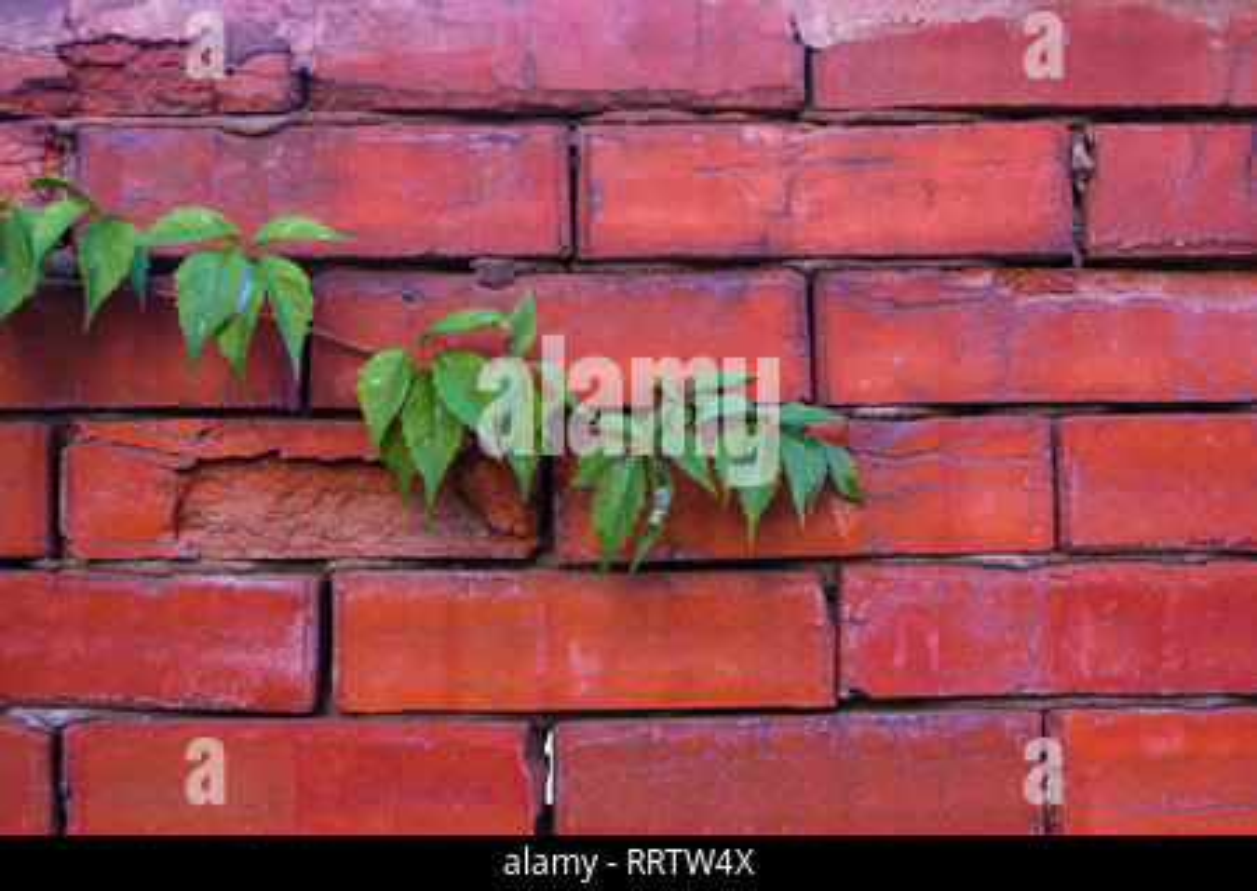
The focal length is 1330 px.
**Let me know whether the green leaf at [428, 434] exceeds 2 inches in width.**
No.

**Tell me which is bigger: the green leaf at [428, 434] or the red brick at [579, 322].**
red brick

